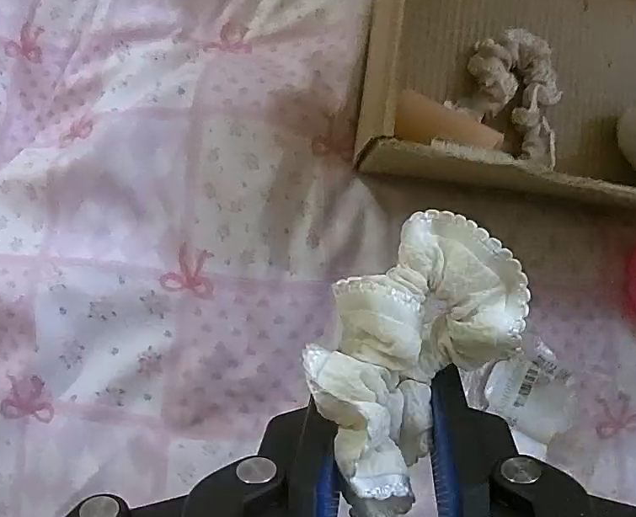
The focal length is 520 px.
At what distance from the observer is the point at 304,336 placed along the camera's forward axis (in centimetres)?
20.3

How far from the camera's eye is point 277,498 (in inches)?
3.05

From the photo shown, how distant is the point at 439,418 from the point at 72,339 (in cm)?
16.0

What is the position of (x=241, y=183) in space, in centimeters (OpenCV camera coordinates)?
(-3.2, -3.1, 21.1)

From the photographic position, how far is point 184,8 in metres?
0.243

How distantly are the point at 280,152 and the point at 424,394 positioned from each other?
0.140m

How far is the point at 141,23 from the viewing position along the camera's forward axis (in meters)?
0.238

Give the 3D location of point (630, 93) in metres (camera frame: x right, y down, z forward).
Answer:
(0.165, -0.088, 0.230)

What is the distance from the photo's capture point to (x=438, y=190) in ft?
0.727

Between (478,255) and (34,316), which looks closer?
(478,255)

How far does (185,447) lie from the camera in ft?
0.621

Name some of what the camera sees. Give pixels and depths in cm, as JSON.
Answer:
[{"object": "pink patchwork quilt", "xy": [123, 100], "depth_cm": 21.6}]

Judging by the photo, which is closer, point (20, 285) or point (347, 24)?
point (20, 285)

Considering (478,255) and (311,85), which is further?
(311,85)

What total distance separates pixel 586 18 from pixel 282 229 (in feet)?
0.640

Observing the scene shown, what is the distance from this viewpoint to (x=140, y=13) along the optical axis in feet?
0.781

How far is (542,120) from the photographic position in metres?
0.226

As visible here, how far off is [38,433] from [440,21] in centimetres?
26.1
